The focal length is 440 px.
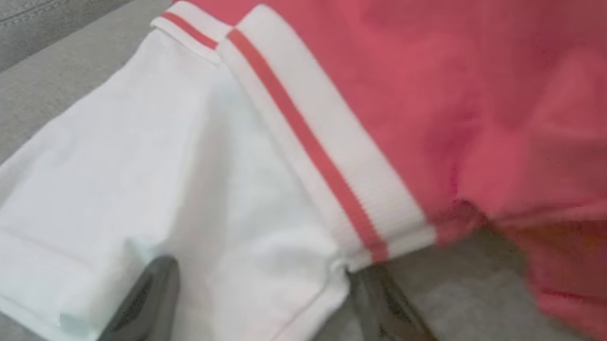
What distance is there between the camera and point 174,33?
167mm

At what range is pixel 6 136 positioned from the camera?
159 millimetres

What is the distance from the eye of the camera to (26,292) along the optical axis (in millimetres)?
104

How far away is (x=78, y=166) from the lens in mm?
133

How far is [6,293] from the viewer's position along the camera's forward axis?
106mm

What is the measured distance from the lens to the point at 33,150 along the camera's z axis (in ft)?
0.457

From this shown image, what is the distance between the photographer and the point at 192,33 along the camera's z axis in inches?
6.45

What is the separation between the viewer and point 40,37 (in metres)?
0.341

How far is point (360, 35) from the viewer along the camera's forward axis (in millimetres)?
116
